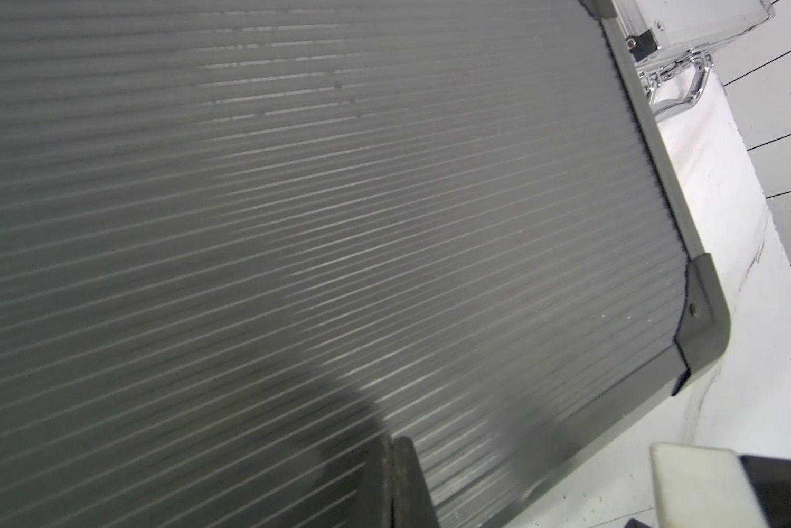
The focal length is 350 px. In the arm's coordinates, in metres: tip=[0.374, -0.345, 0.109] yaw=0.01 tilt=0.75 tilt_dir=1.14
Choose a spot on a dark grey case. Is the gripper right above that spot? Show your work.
Dark grey case: pixel (272, 198)
Spot straight below the gripper: (375, 450)
Gap right in the image ≈ -0.030 m
Gap up in the image ≈ 0.061 m
Image right, in the arm's axes = (cos(yaw), sin(yaw)) = (cos(0.01), sin(0.01)) = (1.000, 0.010)
Image up, in the arm's axes = (-sin(yaw), cos(yaw)) = (-0.010, 1.000)
Move = gap right · image right + gap up · image up = -0.030 · (1.000, 0.010) + 0.061 · (-0.010, 1.000) = (-0.031, 0.061) m
Goal = tip + move = (0.374, -0.345) + (-0.031, 0.061) = (0.343, -0.284) m
Distance to move = √((-0.031)² + 0.061²) = 0.068 m
Lined up (within 0.02 m)? 0.068 ≥ 0.02, so no
